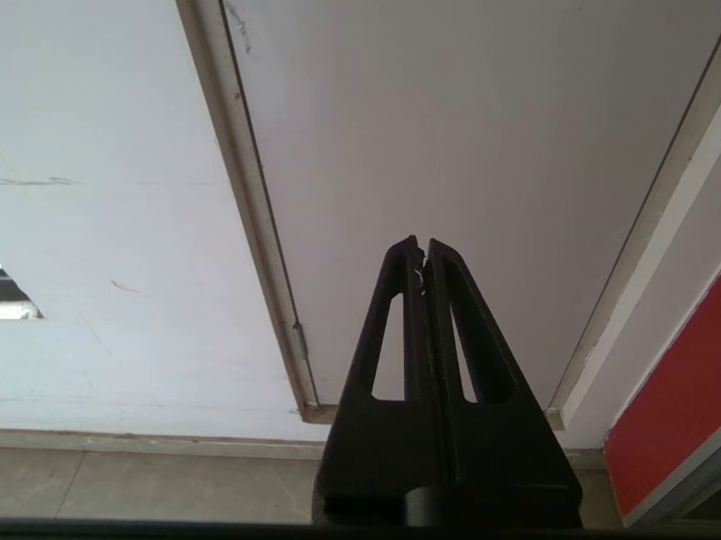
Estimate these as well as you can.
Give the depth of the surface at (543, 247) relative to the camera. 27.5 inches
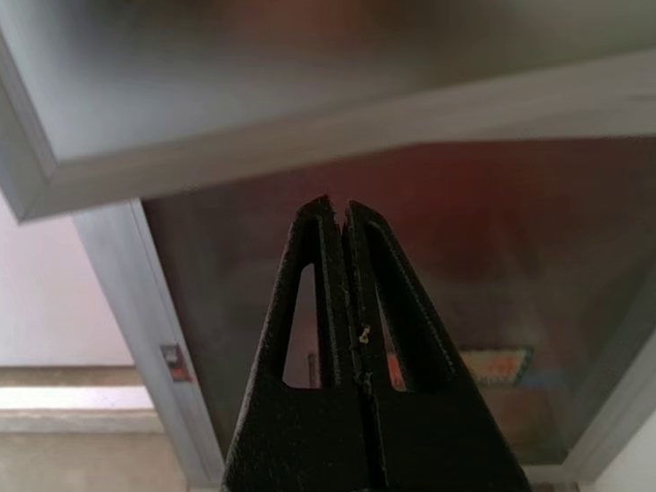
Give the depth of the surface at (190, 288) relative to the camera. 24.4 inches
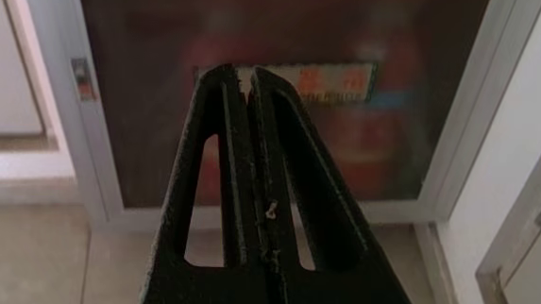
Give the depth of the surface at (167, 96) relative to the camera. 37.3 inches
